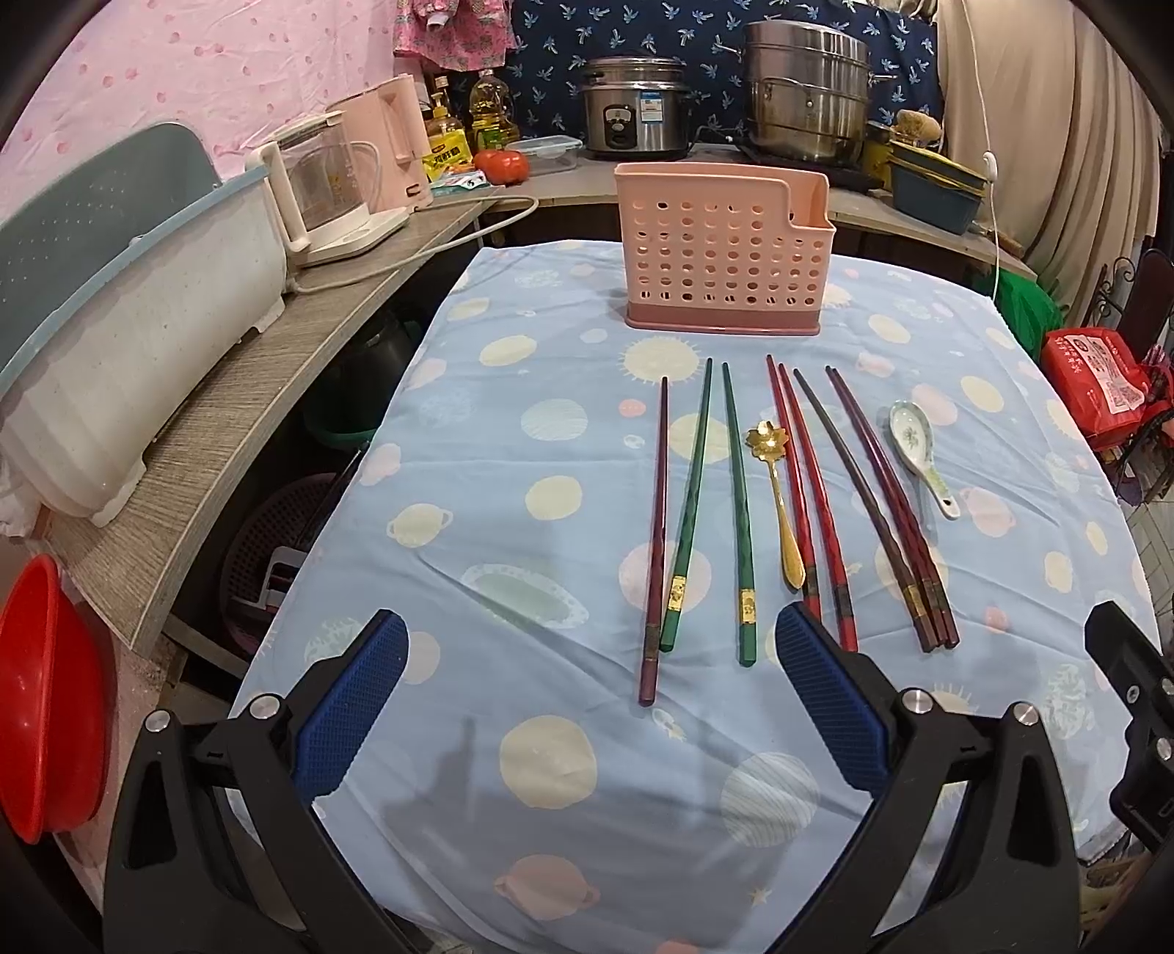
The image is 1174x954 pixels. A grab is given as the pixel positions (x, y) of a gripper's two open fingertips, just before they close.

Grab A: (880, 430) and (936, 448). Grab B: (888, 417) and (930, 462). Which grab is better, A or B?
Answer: A

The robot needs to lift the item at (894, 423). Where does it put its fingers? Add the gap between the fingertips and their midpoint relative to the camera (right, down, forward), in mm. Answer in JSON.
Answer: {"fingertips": [[876, 440], [942, 459]], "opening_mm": 58, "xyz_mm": [231, -19, 263]}

